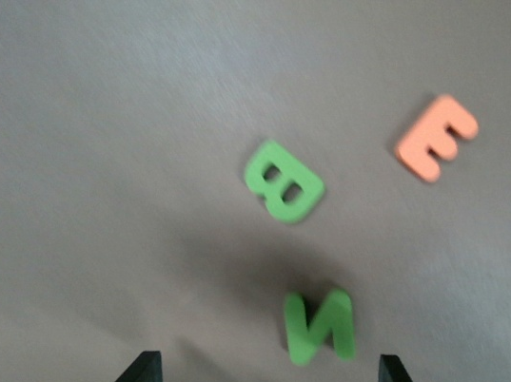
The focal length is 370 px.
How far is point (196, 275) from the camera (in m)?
0.168
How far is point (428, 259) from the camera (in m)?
0.169
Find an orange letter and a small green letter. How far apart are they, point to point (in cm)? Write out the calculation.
Orange letter: pixel (429, 137), depth ≈ 15.4 cm
Small green letter: pixel (270, 156), depth ≈ 15.3 cm
Offset in the image plane ≈ 6.7 cm
Depth offset = 15.4 − 15.3 = 0.1 cm
Total distance = √(offset in the image plane² + depth offset²) = √(6.7² + 0.1²) = 6.7 cm
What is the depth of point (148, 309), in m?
0.170
